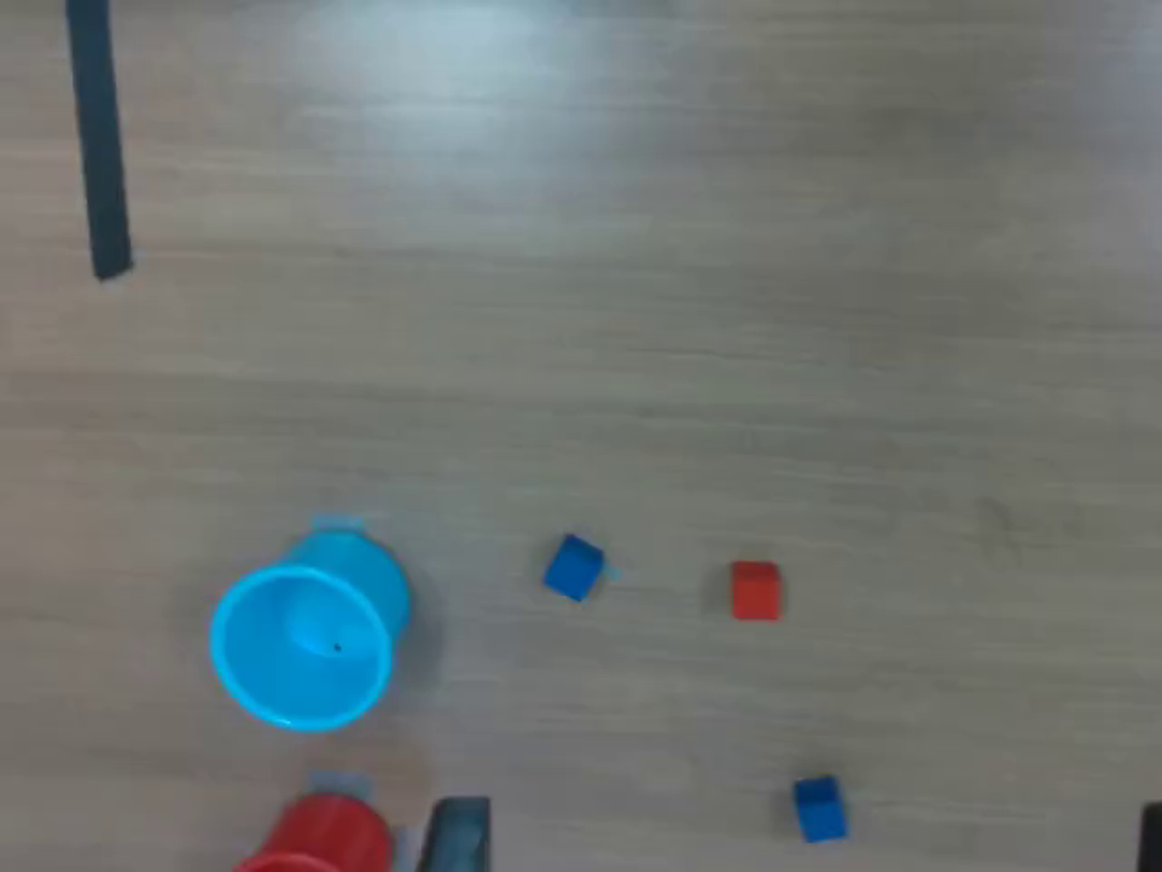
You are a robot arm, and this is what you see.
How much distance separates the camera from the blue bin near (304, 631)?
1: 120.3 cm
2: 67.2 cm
2
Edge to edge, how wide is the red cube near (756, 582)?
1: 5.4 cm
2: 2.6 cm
2
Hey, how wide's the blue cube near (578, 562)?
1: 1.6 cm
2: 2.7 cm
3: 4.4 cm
2
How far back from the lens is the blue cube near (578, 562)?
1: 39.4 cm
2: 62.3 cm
2
